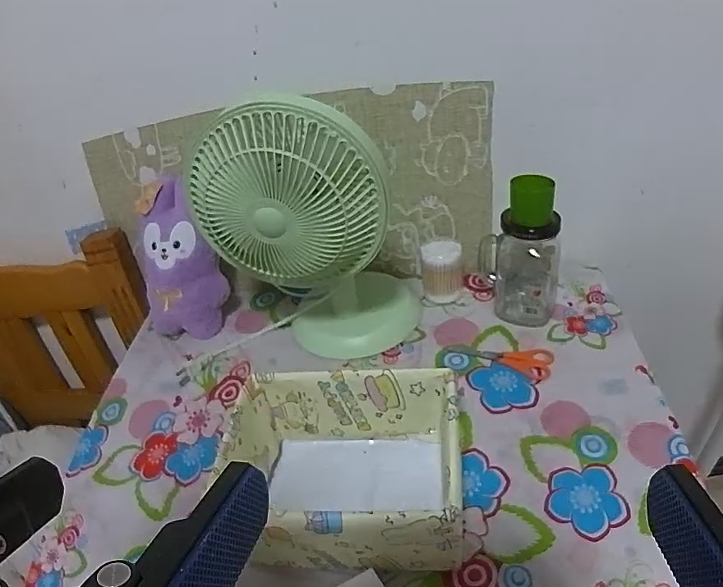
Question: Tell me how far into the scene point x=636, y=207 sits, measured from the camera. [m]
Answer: Roughly 0.668 m from the viewpoint.

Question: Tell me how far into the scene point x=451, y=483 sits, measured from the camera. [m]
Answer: Roughly 0.342 m from the viewpoint.

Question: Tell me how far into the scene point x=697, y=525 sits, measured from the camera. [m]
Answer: Roughly 0.073 m from the viewpoint.

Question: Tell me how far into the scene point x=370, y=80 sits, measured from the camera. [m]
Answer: Roughly 0.609 m from the viewpoint.

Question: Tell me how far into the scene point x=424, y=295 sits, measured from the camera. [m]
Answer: Roughly 0.702 m from the viewpoint.

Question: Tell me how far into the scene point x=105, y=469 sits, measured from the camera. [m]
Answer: Roughly 0.524 m from the viewpoint.

